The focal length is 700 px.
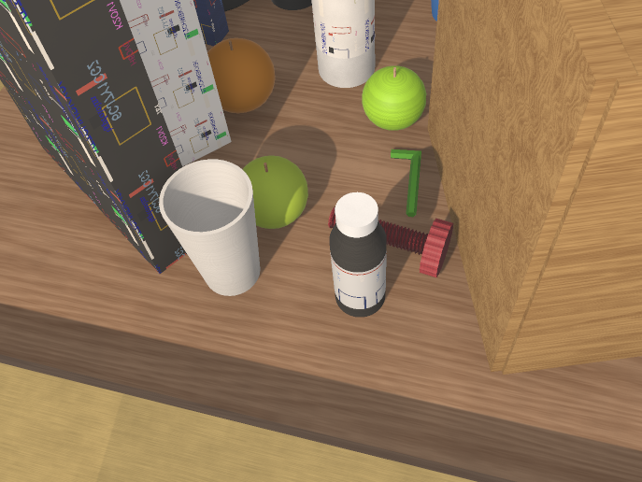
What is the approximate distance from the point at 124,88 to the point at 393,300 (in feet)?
0.897

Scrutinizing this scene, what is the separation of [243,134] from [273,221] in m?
0.137

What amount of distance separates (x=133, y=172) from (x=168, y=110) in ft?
0.406

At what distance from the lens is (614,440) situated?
50.9cm

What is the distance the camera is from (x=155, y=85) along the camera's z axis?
1.931ft

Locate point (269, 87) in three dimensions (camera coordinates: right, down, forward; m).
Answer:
(-0.050, -0.150, 0.682)

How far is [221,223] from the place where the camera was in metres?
0.592

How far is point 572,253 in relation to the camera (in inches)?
15.46

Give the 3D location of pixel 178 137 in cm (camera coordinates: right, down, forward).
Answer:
(-13.3, -9.6, 64.7)

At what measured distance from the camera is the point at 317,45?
0.698 meters

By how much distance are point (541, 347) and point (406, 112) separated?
25.6cm

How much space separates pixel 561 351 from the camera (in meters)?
0.516

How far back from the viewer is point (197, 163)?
53.5 centimetres

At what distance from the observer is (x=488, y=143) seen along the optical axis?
18.20 inches

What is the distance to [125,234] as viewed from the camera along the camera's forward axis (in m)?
0.624

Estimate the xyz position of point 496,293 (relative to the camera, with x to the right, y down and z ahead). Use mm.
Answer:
(125, 38, 493)

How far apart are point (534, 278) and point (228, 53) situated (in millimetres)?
382
